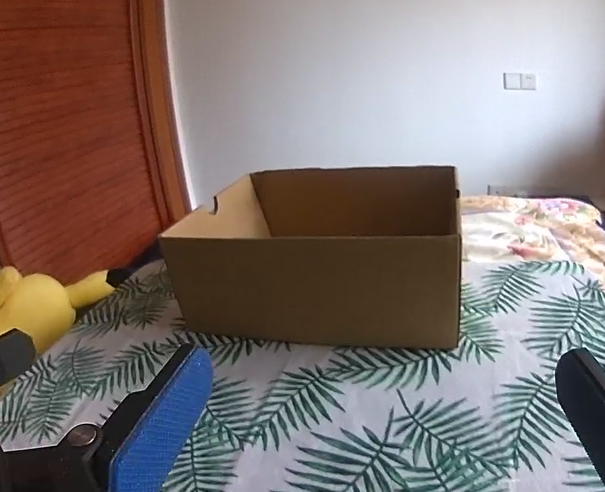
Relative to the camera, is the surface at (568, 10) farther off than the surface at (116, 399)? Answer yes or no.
yes
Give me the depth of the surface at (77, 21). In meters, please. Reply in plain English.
0.95 meters from the camera.
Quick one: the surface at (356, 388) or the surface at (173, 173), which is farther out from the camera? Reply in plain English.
The surface at (173, 173) is more distant.
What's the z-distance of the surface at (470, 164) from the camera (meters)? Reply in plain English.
2.01 meters.
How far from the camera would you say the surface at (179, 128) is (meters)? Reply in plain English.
About 2.40 meters.
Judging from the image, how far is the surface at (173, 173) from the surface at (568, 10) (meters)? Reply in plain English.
Straight line: 2.34 meters.
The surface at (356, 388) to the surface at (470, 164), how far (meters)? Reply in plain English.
Looks like 1.93 meters.
